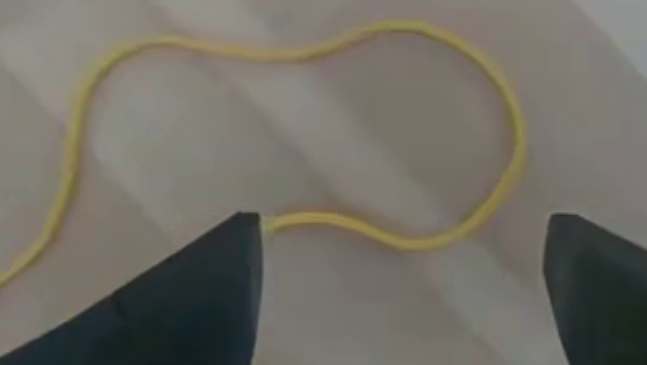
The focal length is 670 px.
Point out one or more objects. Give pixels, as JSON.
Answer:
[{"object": "yellow rubber band", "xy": [301, 145]}]

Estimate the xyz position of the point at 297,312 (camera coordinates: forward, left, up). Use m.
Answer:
(0.141, 0.005, -0.027)

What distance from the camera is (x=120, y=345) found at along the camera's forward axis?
0.066 meters

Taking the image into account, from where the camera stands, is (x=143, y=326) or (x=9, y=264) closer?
(x=143, y=326)

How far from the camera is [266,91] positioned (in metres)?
0.137

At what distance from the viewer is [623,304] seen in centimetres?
8.2

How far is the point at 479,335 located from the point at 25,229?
0.321ft

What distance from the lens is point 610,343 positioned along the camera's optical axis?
8.6cm

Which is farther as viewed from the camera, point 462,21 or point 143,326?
point 462,21

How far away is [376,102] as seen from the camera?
0.136 metres

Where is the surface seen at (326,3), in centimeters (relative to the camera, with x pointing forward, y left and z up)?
(13.5, -0.1, 3.7)

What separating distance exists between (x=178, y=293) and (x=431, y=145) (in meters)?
0.073

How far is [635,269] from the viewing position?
0.083m

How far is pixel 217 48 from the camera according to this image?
0.137 m

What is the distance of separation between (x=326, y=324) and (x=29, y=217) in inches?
2.63

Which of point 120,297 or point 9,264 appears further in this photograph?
point 9,264

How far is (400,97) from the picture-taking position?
13.6 cm

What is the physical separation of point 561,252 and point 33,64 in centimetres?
11.0
